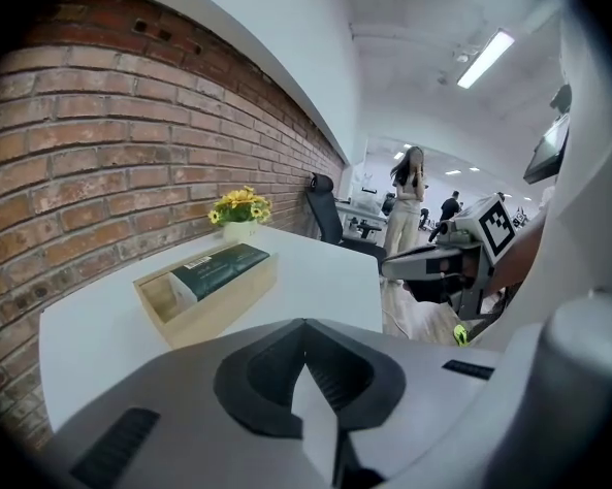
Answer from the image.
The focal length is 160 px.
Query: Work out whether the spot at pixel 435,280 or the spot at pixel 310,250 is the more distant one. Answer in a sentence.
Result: The farther one is the spot at pixel 310,250.
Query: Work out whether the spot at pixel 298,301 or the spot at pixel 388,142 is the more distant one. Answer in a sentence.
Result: The farther one is the spot at pixel 388,142.
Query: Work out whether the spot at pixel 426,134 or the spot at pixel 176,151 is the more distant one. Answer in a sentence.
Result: The farther one is the spot at pixel 426,134.
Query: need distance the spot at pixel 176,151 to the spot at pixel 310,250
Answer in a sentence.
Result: My estimate is 52 cm.
